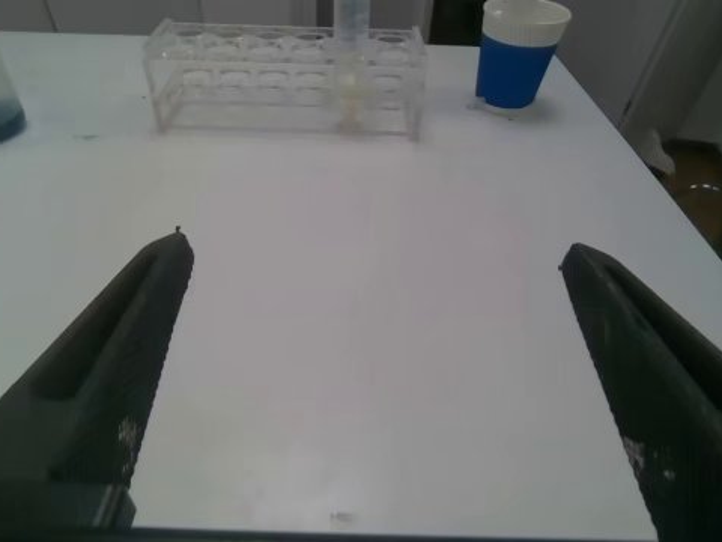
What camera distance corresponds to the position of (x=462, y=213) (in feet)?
1.219

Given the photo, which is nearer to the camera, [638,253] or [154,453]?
[154,453]

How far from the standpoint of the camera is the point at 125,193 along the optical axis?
0.366m

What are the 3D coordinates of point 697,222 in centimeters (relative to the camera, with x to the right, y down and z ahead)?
(101.9, -14.8, 152.6)

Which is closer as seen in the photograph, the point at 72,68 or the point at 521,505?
the point at 521,505

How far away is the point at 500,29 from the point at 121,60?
1.360 feet

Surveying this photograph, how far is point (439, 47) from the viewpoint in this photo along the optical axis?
62.0 centimetres

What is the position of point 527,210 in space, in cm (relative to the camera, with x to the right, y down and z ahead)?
(12.6, -4.6, 37.9)

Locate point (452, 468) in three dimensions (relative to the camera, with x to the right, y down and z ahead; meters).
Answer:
(0.043, 0.093, 0.231)

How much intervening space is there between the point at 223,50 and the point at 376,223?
22.0 centimetres

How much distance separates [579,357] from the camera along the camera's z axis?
0.281m

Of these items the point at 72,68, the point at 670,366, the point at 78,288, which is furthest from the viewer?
the point at 72,68

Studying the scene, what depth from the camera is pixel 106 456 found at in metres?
0.076

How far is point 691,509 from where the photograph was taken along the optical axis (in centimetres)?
7.8

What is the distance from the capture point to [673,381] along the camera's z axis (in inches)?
3.26

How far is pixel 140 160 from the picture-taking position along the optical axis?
0.400 metres

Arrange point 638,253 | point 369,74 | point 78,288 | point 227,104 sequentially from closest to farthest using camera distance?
1. point 78,288
2. point 638,253
3. point 369,74
4. point 227,104

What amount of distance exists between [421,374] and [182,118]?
1.096 feet

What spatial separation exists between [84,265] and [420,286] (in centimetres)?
21.8

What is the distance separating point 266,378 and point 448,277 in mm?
135

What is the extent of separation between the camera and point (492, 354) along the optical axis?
27.9 cm

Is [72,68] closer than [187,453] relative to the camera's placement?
No

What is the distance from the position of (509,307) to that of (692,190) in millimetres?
1688
